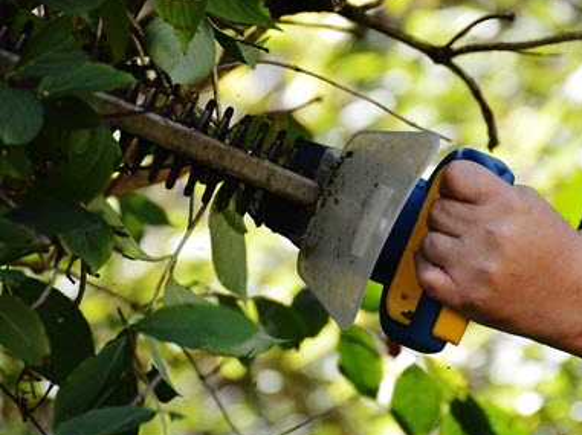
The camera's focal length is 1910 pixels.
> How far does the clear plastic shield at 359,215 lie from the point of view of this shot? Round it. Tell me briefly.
Estimated at 1.5 meters.
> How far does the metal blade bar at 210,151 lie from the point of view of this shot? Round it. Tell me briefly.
Estimated at 1.4 meters.
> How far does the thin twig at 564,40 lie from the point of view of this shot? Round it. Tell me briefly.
Estimated at 1.8 meters.
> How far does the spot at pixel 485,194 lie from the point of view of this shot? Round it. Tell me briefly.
Estimated at 1.5 meters.
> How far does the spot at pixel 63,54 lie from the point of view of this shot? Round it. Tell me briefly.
Estimated at 1.2 meters.
